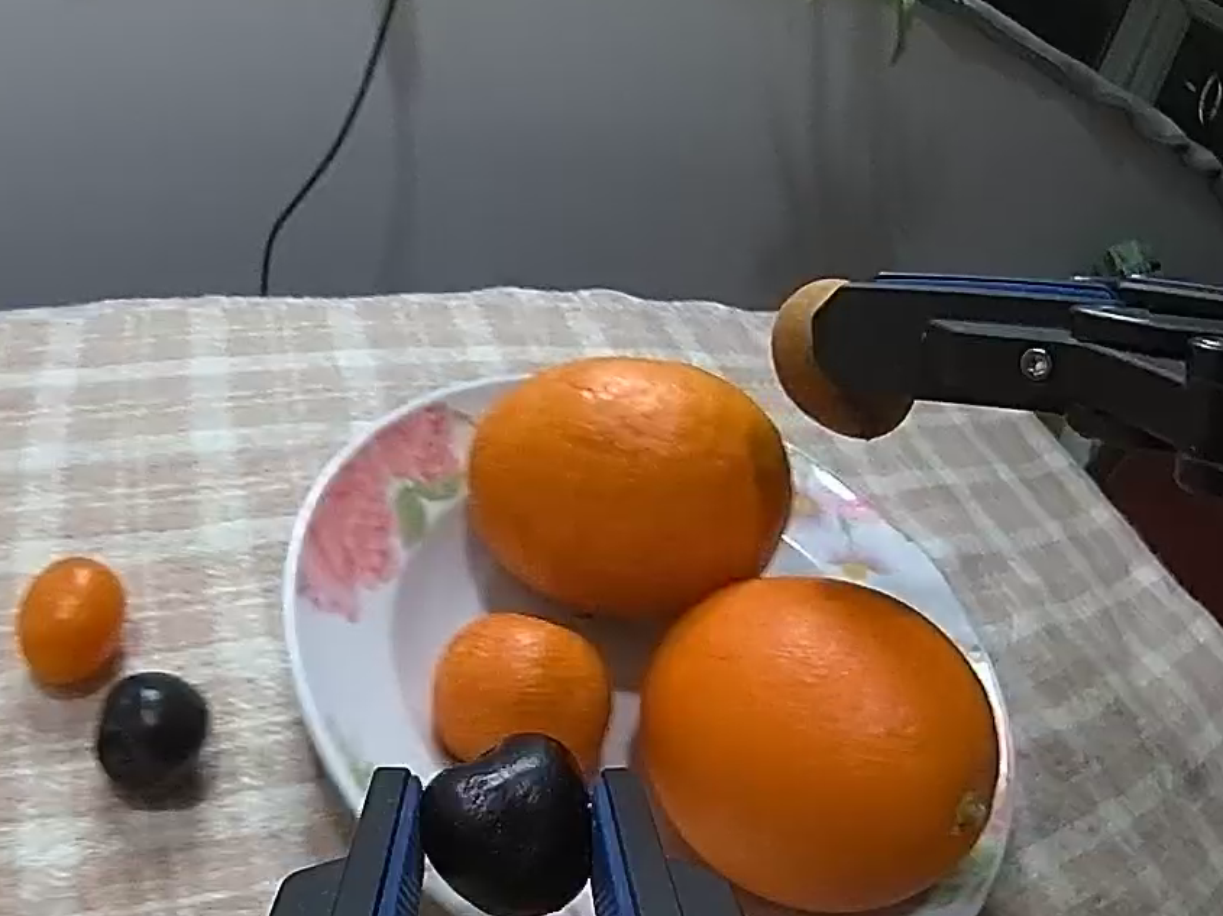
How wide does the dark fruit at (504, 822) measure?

2.2 centimeters

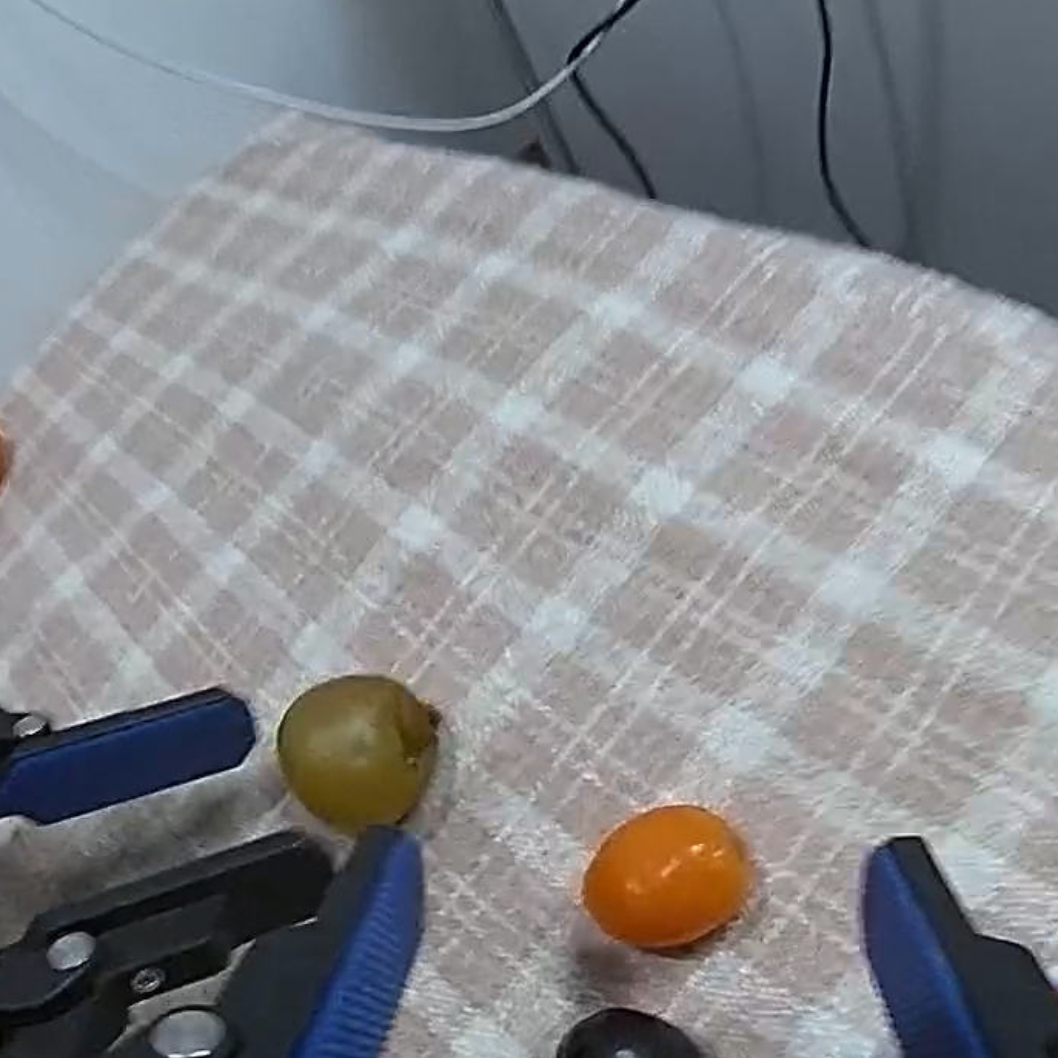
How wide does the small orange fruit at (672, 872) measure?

2.9 centimeters

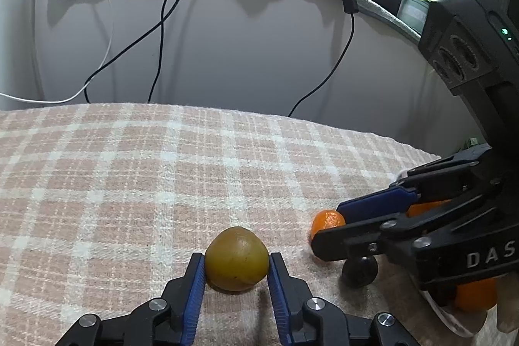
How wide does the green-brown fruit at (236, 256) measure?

3.3 centimeters

